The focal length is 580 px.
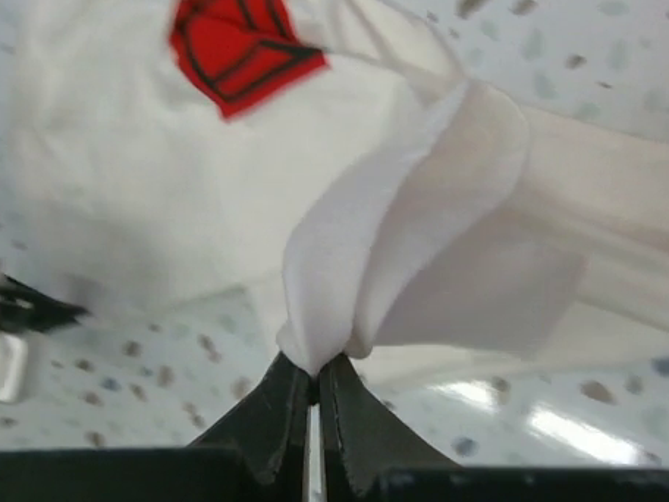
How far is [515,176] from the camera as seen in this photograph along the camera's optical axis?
0.367 metres

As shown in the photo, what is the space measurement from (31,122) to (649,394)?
1.753 feet

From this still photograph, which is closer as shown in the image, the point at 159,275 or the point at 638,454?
the point at 638,454

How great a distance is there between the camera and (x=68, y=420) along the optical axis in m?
0.517

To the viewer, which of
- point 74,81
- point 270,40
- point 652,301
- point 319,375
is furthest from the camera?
point 74,81

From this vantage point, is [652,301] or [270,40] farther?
[270,40]

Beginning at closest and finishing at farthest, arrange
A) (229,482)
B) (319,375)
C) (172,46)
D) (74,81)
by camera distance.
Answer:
(229,482)
(319,375)
(172,46)
(74,81)

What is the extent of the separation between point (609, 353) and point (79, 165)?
1.440 feet

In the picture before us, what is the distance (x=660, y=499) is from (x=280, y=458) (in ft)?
0.163

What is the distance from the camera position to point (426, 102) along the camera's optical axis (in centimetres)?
39.3

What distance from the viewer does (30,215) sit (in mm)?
520

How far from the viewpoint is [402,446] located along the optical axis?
80 mm

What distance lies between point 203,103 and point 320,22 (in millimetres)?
110

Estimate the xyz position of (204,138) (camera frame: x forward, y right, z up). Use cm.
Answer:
(45.5, -10.2, 8.8)

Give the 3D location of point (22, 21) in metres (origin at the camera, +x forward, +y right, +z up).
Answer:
(0.512, -0.277, 0.204)

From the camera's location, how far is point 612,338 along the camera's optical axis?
1.189 ft

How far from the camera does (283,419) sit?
9.0 cm

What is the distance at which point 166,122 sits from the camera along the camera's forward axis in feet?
1.528

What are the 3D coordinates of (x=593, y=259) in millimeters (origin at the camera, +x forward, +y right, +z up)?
(359, 160, -5)

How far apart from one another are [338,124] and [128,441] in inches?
12.84

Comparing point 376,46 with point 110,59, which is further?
point 110,59

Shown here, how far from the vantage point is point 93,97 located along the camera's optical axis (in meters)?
0.490

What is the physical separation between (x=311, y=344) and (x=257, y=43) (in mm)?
319
